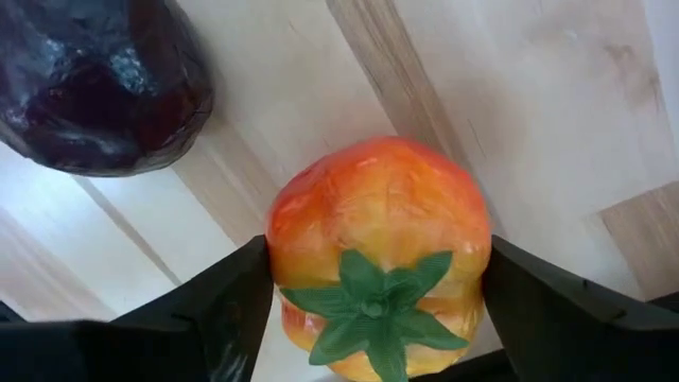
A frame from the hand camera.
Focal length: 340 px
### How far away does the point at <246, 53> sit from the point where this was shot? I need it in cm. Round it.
12

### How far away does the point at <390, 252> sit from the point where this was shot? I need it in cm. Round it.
8

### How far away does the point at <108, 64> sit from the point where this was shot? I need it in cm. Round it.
8

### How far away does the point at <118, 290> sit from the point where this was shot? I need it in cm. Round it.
17

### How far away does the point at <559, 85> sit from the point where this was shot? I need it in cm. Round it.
12

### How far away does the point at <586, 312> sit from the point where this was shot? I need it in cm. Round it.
6

